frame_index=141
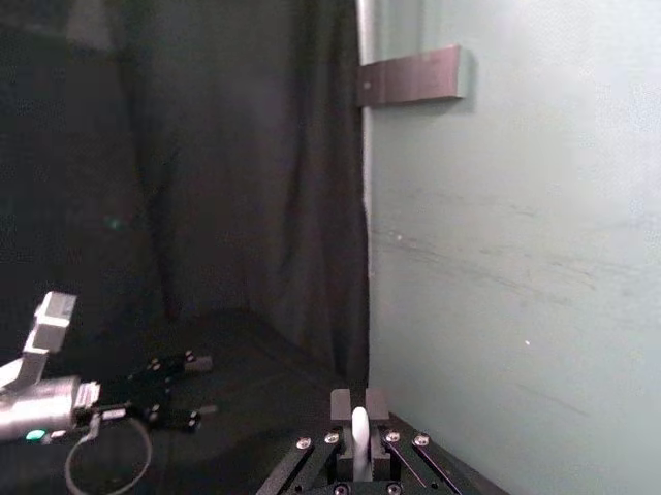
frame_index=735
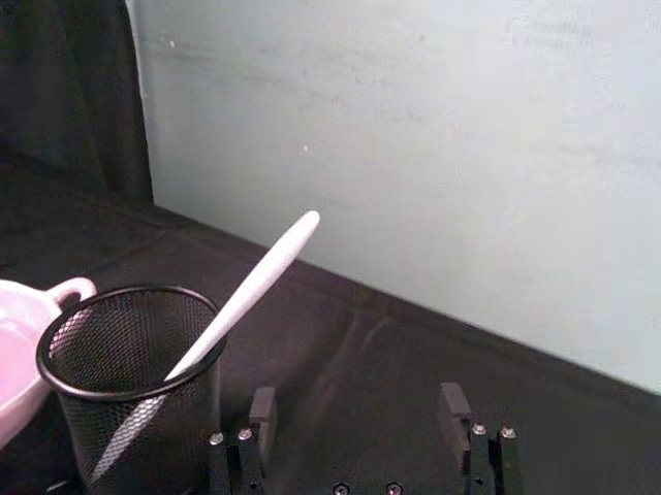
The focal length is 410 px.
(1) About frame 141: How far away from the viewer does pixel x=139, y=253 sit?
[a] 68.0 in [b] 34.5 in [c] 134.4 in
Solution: b
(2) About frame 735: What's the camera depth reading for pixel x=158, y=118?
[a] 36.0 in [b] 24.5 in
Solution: a
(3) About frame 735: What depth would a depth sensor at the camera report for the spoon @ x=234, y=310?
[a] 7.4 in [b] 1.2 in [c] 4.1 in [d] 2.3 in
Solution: a
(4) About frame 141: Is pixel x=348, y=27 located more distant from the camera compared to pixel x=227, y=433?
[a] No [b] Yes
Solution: b
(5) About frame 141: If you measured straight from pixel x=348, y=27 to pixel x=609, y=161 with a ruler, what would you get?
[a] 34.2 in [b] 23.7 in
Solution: b
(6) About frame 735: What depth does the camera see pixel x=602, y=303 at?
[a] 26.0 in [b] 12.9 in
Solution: a
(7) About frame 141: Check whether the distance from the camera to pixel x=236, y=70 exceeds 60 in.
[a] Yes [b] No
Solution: b
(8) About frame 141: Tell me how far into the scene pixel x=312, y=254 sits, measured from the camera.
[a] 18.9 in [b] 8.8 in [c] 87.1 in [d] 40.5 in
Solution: d
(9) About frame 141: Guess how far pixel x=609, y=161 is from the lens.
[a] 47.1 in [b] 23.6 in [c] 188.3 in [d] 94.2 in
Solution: b
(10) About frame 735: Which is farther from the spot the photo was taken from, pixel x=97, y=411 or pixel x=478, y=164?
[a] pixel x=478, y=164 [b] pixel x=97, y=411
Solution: a
